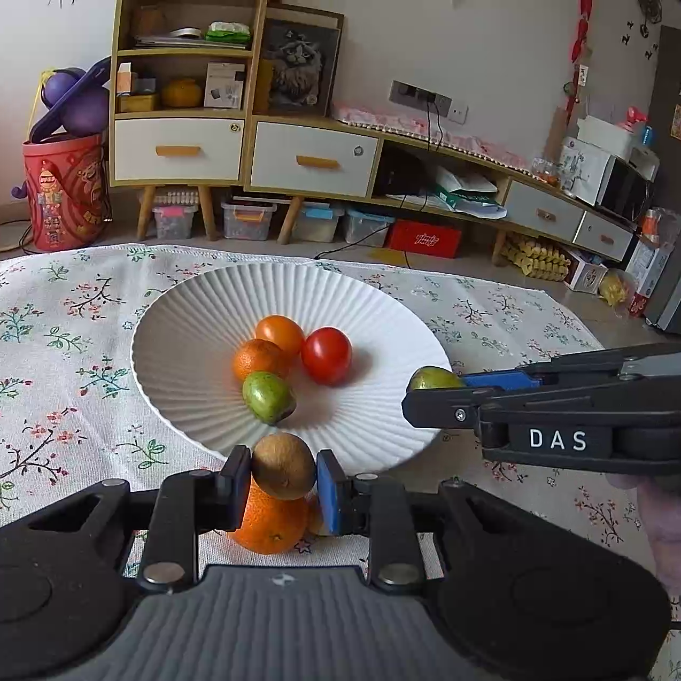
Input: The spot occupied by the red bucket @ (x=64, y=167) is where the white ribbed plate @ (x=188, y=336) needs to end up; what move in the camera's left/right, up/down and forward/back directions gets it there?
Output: left by 55.2 centimetres, up by 54.0 centimetres and forward by 63.2 centimetres
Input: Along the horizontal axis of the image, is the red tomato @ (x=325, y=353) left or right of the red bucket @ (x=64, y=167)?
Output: right
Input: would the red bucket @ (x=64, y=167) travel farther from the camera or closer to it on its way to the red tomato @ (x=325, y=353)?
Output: closer
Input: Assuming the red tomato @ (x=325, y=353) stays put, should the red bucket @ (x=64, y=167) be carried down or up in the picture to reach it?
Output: down
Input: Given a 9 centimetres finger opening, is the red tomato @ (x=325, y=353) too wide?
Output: no
